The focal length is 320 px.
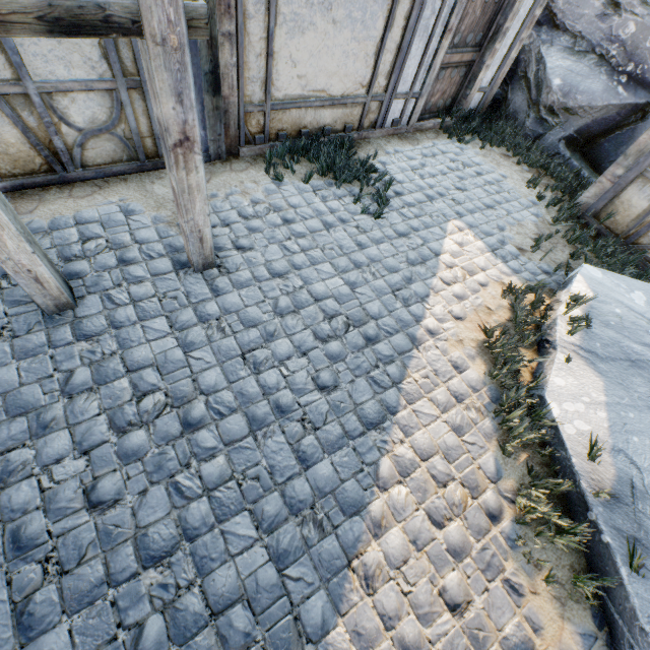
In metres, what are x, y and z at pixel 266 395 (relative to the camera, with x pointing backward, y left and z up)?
(-3.09, 0.56, -0.67)

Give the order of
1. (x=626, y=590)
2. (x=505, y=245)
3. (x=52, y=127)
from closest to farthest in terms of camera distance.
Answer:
(x=626, y=590)
(x=52, y=127)
(x=505, y=245)

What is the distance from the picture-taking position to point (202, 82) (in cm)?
385

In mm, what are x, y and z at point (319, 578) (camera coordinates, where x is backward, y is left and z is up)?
(-2449, 42, -1910)

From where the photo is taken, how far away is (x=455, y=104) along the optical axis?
21.5 feet

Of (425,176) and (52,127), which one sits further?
(425,176)

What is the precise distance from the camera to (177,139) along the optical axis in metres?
2.42

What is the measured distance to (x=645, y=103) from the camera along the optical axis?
232 inches

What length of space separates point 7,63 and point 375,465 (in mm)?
4952

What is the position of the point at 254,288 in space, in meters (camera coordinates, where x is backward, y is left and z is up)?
(-3.70, 0.80, 0.41)

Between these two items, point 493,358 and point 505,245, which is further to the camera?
point 505,245

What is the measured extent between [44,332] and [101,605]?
226 cm

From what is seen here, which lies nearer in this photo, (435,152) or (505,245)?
(505,245)

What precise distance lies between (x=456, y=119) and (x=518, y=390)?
5.94m

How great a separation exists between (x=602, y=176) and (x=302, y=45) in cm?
516

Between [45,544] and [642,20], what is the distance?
10.6 m

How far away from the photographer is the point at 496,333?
4070 millimetres

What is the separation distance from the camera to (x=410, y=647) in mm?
2346

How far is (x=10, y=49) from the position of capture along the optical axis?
9.43 ft

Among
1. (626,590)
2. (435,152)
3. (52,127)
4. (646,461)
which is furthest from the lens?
(435,152)

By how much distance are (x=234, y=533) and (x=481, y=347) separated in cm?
323

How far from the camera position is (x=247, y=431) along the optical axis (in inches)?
114

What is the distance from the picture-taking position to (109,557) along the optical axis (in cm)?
228
